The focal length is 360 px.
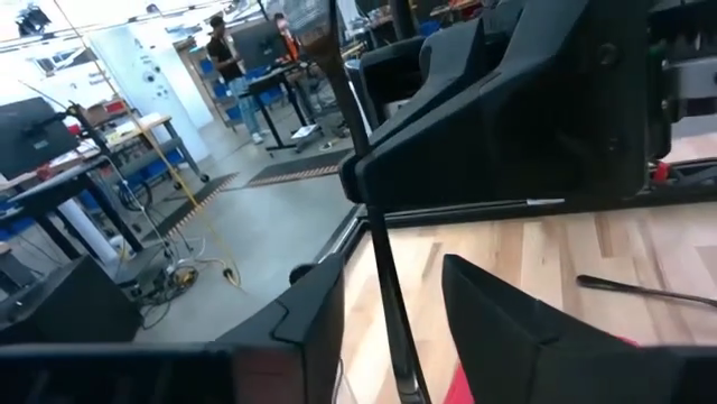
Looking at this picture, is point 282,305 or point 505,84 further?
point 505,84

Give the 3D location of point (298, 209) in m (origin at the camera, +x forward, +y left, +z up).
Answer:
(3.112, 0.539, -0.034)

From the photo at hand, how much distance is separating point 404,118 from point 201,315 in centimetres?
245.6

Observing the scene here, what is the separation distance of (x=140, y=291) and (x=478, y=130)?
3171mm

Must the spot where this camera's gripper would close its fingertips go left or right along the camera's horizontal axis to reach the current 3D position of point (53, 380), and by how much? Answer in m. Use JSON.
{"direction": "left", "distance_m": 0.040}

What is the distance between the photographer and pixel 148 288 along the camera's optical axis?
2.70 meters

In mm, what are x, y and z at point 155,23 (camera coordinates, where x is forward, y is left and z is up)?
(4965, 2855, 2517)

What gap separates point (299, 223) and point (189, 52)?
158.28 inches

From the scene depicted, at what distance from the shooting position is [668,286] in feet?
1.18

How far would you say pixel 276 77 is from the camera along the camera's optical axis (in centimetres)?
426.7

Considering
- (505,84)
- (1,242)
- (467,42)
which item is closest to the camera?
(505,84)

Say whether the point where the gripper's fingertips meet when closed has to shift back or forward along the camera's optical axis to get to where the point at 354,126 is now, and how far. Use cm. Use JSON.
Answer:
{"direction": "back", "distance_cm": 1.8}

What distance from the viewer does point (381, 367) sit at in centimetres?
40.4

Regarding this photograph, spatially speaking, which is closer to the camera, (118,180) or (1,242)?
(1,242)

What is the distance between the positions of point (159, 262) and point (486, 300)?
342.5 centimetres

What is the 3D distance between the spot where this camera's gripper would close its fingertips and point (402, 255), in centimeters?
46.4

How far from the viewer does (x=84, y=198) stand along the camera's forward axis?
3.24 metres

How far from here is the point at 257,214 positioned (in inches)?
131.41

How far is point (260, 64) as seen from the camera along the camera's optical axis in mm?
4088

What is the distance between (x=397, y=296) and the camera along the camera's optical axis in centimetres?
10.4

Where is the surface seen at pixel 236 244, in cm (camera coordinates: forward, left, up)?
(295.4, 101.6, -31.6)

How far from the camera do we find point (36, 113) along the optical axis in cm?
250.7

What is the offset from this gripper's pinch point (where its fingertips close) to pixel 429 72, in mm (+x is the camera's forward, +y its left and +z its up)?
(22, -15, 67)

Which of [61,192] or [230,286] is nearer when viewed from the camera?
[230,286]

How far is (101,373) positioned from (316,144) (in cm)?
459.2

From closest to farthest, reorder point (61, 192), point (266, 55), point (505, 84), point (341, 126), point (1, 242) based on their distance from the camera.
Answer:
point (505, 84) < point (1, 242) < point (61, 192) < point (266, 55) < point (341, 126)

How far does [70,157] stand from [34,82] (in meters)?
2.19
